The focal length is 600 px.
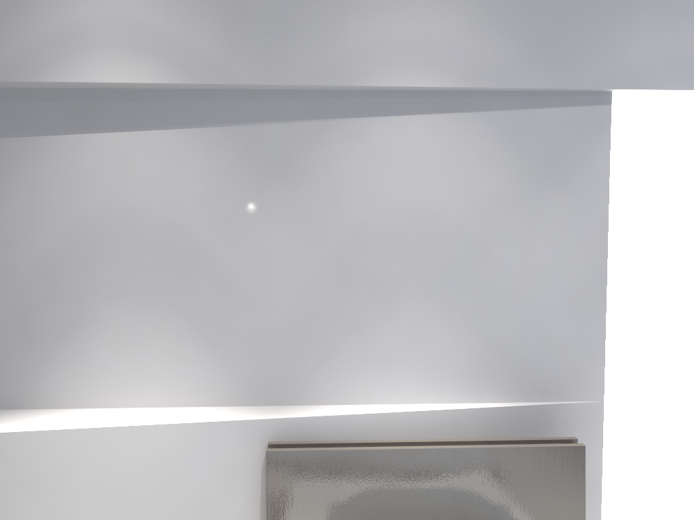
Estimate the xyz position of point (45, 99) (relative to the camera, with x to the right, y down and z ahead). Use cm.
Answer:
(-102, -54, 202)

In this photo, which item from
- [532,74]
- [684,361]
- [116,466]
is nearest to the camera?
[116,466]

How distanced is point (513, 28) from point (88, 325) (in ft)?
5.80

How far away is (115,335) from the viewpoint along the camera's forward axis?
6.83 feet

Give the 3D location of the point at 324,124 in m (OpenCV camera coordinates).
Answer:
(-0.08, -0.47, 2.06)

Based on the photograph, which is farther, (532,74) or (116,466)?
(532,74)

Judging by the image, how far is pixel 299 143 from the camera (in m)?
2.06

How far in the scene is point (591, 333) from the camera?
7.04 ft

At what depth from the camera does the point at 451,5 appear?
201cm

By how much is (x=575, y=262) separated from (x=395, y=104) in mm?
842

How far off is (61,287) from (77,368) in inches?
11.3

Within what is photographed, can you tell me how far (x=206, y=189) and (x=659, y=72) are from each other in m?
1.61

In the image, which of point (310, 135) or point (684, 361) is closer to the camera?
point (310, 135)

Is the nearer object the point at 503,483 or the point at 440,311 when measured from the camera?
the point at 503,483

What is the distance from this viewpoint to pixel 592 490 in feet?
7.14

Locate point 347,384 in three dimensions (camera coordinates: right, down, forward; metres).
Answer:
(0.00, 0.44, 2.12)

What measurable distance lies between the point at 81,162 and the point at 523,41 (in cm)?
155

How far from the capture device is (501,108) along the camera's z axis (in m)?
2.08

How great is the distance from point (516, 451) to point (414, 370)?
43cm

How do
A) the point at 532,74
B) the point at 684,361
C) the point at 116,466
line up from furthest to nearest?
the point at 684,361
the point at 532,74
the point at 116,466

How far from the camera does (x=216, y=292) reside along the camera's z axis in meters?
2.09

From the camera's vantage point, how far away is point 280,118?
206 cm

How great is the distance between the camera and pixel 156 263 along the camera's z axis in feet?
6.80
